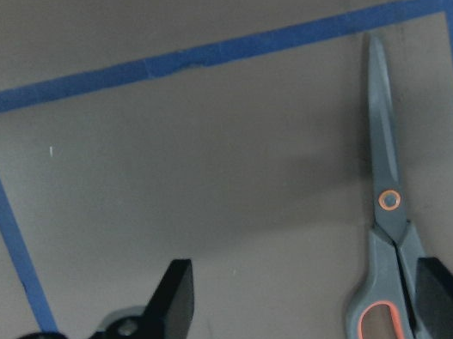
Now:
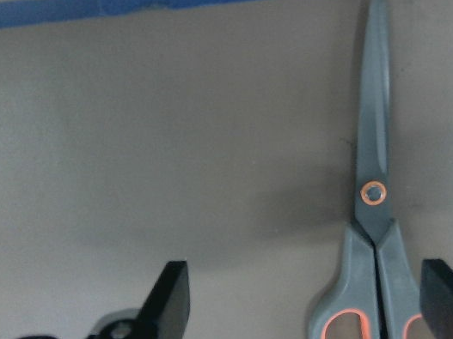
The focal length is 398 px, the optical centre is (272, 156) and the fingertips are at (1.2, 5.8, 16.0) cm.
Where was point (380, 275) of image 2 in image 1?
[403, 270]
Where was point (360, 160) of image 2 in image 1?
[375, 173]
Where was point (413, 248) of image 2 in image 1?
[429, 243]
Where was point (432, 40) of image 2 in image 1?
[425, 68]
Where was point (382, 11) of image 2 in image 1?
[380, 50]
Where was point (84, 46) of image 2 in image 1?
[137, 104]
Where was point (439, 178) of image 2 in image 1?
[444, 181]
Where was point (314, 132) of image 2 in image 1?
[333, 154]
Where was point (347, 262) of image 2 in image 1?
[373, 260]
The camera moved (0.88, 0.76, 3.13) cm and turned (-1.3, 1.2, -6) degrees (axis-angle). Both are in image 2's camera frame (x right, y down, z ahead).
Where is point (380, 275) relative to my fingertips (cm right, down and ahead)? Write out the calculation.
Same point in image 1: (403, 270)
Lens distortion: small
Without the rotation = (403, 270) rotated by (1.3, -1.2, 6) degrees = (381, 272)
Disparity in y = 272 − 275 = -3 px, too small to triangulate
Estimated depth ≈ 17.7 cm
Right of the camera = (x − centre x) × depth / focal length = (380 − 272) × 17.7 / 398 = 4.8 cm
Down from the camera = (y − centre y) × depth / focal length = (275 − 156) × 17.7 / 398 = 5.3 cm
From the fingertips = (right, down, depth) − fingertips = (4.8, 5.3, 17.7) − (1.2, 5.8, 16.0) = (3.6, -0.5, 1.7) cm
Between the fingers? no
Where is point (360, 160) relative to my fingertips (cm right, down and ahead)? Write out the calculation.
Same point in image 1: (375, 173)
Lens distortion: small
Without the rotation = (375, 173) rotated by (1.3, -1.2, 6) degrees = (364, 174)
Disparity in y = 174 − 160 = 14 px
Pixels from centre = 174 − 156 = 18 px
Depth = (focal length × move down − pixels from centre × move ahead) / disparity = (398 × 0.76 − 18 × 3.13) / 14 = (302.48 − 56.34) / 14 = 246.14 / 14 = 17.6 cm
Right of the camera = (x − centre x) × depth / focal length = (360 − 272) × 17.6 / 398 = 3.9 cm
Down from the camera = (y − centre y) × depth / focal length = (160 − 156) × 17.6 / 398 = 0.2 cm
From the fingertips = (right, down, depth) − fingertips = (3.9, 0.2, 17.6) − (1.2, 5.8, 16.0) = (2.7, -5.6, 1.6) cm
Between the fingers? no
